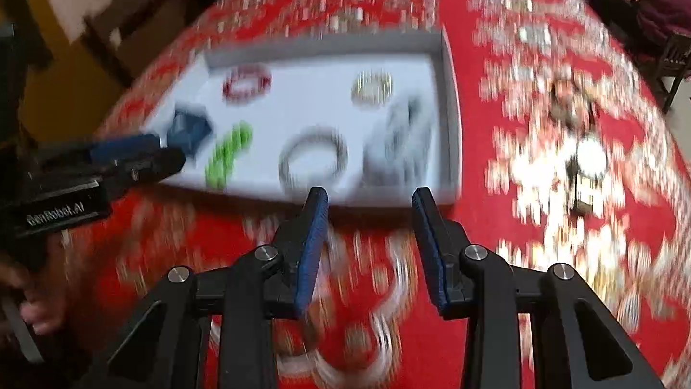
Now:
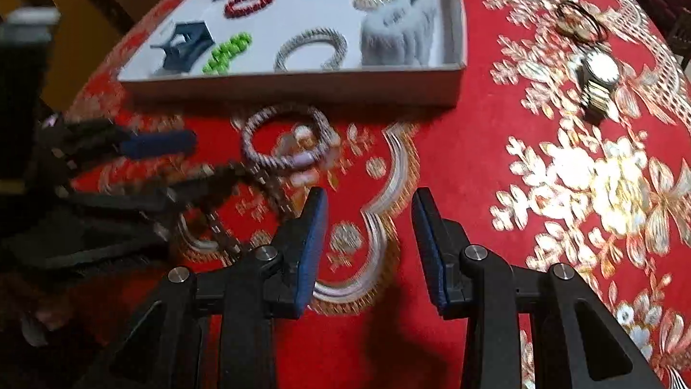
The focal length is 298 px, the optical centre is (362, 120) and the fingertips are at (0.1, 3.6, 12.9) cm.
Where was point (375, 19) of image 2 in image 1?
[377, 144]
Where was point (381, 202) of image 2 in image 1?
[387, 311]
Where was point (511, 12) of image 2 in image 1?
[505, 103]
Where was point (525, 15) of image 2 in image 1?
[519, 104]
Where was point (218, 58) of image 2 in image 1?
[222, 155]
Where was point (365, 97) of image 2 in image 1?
[367, 208]
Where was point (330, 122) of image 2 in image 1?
[336, 229]
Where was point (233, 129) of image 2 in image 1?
[245, 235]
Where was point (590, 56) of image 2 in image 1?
[580, 146]
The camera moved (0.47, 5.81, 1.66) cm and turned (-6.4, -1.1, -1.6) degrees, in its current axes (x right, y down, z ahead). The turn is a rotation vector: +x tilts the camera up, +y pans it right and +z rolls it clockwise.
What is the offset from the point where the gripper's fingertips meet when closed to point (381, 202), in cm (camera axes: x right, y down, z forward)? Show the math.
Match in image 1: (387, 311)
Lens distortion: too large to triangulate
Depth by eye ≈ 15.4 cm
Right of the camera = (x − centre x) × depth ÷ focal length = (381 − 362) × 15.4 ÷ 298 = 1.0 cm
Down from the camera = (y − centre y) × depth ÷ focal length = (202 − 120) × 15.4 ÷ 298 = 4.2 cm
Offset = (right, down, depth) − fingertips = (1.0, 4.2, 15.4) − (0.1, 3.6, 12.9) = (0.9, 0.6, 2.5) cm
Between the fingers? no
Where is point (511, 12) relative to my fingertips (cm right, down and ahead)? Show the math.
Match in image 1: (505, 103)
Lens distortion: too large to triangulate
Depth by eye ≈ 24.4 cm
Right of the camera ≈ 14.1 cm
Down from the camera ≈ -10.3 cm
Offset = (right, down, depth) − fingertips = (14.1, -10.3, 24.4) − (0.1, 3.6, 12.9) = (14.0, -13.9, 11.5) cm
Between the fingers? no
